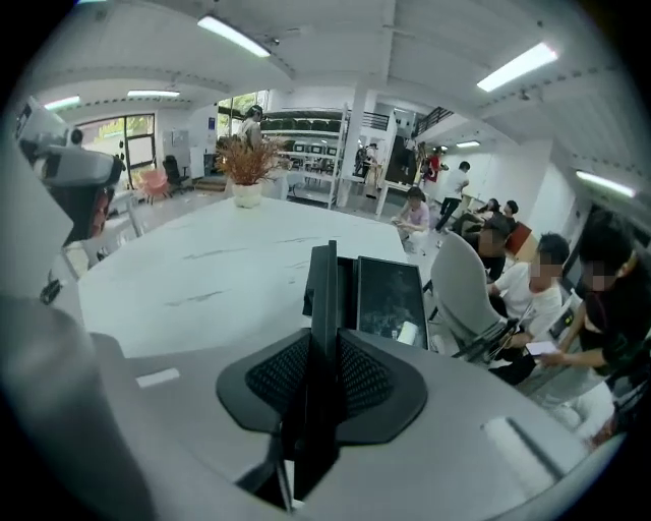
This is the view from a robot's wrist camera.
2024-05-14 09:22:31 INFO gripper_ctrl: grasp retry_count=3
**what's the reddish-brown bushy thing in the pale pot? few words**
A dried-looking potted plant

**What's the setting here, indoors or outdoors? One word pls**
Indoors

**Does pixel <216, 189> appear closer to the camera than pixel <251, 217> in this picture? Yes or no?**
No.

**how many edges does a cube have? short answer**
12 edges

**Find the depth of the grey chair at <462, 291>. Report lengths in mm.**
470

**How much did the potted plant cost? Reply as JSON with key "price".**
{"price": "can't tell from the photo"}

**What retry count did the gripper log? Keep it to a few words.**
3 retries

